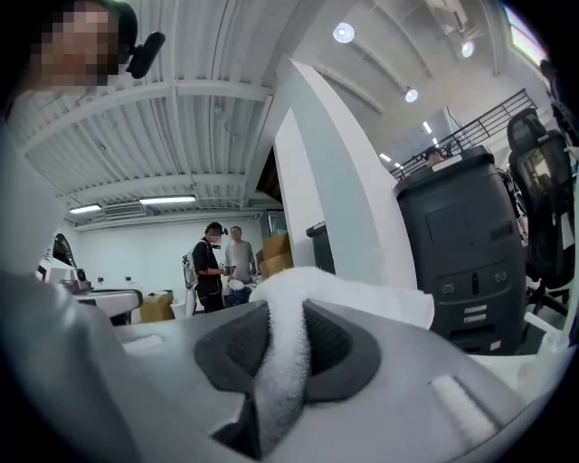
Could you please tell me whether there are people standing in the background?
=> Yes, two people are standing in the background.
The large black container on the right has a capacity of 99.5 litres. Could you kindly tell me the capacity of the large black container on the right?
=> 99.5 litres
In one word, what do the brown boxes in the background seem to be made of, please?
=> Cardboard
What's farther from the viewpoint: pixel x=163, y=239 or pixel x=236, y=168?
=> Pixel x=163, y=239.
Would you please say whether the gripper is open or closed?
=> Closed on a white cloth
In this picture, how far from the camera is the white column at x=336, y=195? Roughly is fine. Spell it out.
=> Forty-eight centimetres.
